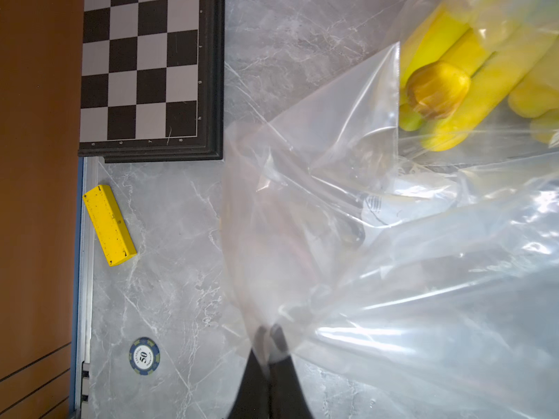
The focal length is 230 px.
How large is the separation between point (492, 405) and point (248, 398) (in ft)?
1.011

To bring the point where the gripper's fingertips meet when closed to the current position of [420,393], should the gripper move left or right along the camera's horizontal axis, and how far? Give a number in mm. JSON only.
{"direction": "right", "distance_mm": 146}

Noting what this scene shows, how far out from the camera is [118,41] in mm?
253

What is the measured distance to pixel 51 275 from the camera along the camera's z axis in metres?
0.298

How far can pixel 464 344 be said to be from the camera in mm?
244

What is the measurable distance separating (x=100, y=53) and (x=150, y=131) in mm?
108

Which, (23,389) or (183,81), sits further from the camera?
(23,389)

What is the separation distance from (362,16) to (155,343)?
0.427 metres

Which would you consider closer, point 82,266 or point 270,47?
point 270,47

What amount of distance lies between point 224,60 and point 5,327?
38.2cm

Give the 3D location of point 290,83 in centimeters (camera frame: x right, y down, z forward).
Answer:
(1.2, -13.5, 26.7)

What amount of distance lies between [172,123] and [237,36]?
13.0 centimetres

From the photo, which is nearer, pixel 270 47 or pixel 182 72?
pixel 182 72

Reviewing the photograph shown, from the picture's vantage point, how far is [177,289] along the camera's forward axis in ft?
0.916

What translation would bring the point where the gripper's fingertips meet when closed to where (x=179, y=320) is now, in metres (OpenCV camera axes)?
(-0.117, 0.075, 0.182)

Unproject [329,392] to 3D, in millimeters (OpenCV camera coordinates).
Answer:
(53, 184, 256)

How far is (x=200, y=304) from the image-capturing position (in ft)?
0.903

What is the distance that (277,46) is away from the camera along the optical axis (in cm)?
27.0

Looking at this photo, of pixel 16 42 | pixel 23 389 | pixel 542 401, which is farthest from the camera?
pixel 23 389

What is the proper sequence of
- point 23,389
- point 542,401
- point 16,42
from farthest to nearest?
point 23,389 > point 16,42 > point 542,401

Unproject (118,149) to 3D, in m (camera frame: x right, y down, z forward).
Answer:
(-0.177, -0.062, 0.252)

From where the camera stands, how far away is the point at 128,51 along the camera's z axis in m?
0.251

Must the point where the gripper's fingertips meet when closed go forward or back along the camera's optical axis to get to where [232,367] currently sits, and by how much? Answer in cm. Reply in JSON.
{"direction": "forward", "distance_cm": 17.3}

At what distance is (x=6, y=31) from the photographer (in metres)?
0.246

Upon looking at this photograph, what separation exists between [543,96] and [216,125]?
0.989 ft

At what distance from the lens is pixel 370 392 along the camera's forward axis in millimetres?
252

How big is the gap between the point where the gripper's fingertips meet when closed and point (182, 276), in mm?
216
